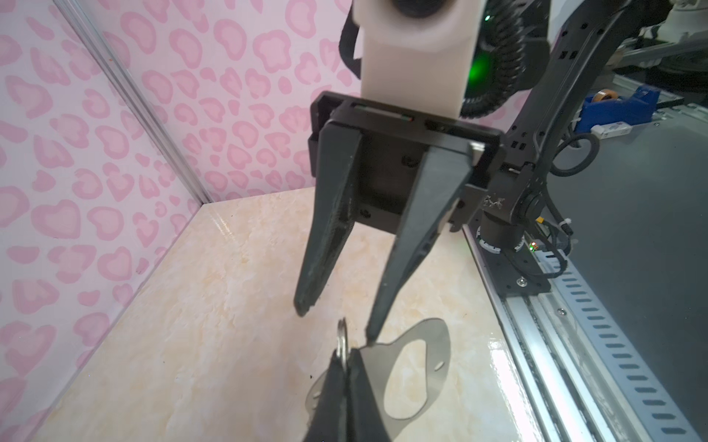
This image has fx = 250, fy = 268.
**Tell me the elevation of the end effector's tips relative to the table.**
0.270 m

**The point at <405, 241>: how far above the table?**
0.293 m

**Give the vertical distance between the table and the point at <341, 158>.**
0.314 m

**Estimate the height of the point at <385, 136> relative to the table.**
0.315 m

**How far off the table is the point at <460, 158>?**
0.305 m

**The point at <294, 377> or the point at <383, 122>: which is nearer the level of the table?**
the point at <294, 377>

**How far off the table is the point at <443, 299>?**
0.000 m

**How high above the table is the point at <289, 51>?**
0.297 m

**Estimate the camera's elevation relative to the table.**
0.367 m

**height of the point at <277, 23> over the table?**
0.347 m

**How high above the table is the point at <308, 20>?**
0.337 m

